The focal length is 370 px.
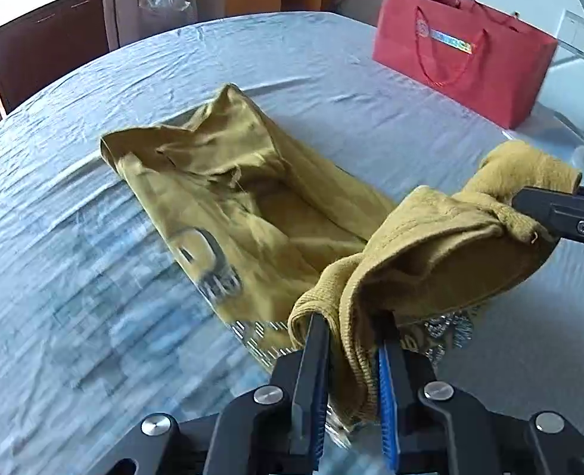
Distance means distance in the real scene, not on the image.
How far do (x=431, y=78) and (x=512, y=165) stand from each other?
16.78 inches

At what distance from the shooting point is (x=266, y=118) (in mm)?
412

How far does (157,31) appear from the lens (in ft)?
4.237

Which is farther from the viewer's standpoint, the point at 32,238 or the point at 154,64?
the point at 154,64

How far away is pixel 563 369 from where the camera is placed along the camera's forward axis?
0.228m

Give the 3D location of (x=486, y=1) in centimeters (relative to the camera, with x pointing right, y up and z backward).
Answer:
(43.1, 55.8, -64.0)

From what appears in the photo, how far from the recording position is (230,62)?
1.866ft

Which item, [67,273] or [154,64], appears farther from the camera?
[154,64]

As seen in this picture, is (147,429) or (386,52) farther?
(386,52)

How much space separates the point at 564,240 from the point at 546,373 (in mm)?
170

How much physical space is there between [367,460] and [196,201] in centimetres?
24.8

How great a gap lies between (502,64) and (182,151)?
425 mm

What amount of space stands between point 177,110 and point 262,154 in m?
0.197

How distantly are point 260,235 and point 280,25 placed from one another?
2.000 feet

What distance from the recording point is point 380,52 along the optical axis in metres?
0.563

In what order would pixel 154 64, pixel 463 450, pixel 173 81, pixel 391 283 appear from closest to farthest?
pixel 463 450 → pixel 391 283 → pixel 173 81 → pixel 154 64

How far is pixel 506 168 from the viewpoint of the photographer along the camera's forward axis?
0.153 metres

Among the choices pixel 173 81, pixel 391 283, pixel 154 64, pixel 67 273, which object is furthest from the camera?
pixel 154 64

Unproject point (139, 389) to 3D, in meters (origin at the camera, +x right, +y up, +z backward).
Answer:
(-0.113, -0.107, -0.233)

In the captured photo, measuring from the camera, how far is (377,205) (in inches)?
13.05

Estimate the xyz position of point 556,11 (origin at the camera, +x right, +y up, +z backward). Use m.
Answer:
(0.546, 0.495, -0.525)

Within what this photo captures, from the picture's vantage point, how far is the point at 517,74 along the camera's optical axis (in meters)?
0.392

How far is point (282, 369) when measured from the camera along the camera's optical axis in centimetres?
9.4
